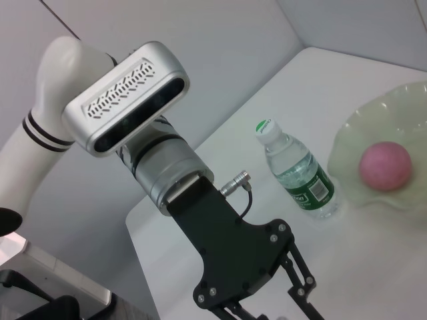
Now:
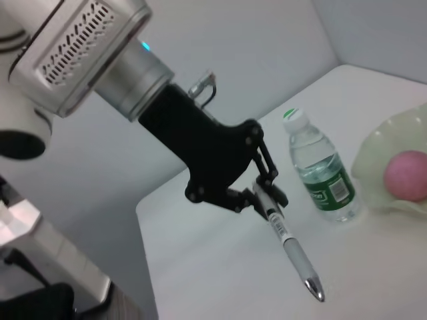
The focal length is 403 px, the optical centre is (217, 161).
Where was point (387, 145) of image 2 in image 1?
[359, 136]
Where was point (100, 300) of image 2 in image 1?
[105, 302]
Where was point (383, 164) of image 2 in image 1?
[357, 156]
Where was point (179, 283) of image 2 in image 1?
[180, 297]
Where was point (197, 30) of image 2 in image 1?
[157, 37]
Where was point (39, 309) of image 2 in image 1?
out of view
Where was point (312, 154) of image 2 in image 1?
[288, 161]
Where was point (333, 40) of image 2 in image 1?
[294, 26]
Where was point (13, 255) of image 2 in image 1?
[11, 277]
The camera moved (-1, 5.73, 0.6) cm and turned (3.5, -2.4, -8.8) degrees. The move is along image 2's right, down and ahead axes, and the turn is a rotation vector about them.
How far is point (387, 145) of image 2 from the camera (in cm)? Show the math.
Match in image 1: (359, 136)
Lens distortion: small
With the camera's turn undone = (359, 136) rotated by (-3.5, 2.4, 8.8) degrees = (378, 184)
Parallax in y = 184 - 145 = 39 px
Pixels from centre = 184 - 161 = 23 px
Depth = (focal length * move down - pixels from centre * move ahead) / parallax = (403 * 5.73 - 23 * 0.6) / 39 = (2309.19 - 13.8) / 39 = 2295.39 / 39 = 58.9 cm
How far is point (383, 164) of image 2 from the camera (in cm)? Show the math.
Match in image 1: (357, 156)
Lens distortion: small
With the camera's turn undone = (357, 156) rotated by (-3.5, 2.4, 8.8) degrees = (374, 204)
Parallax in y = 204 - 164 = 40 px
Pixels from centre = 204 - 161 = 43 px
Depth = (focal length * move down - pixels from centre * move ahead) / parallax = (403 * 5.73 - 43 * 0.6) / 40 = (2309.19 - 25.8) / 40 = 2283.39 / 40 = 57.1 cm
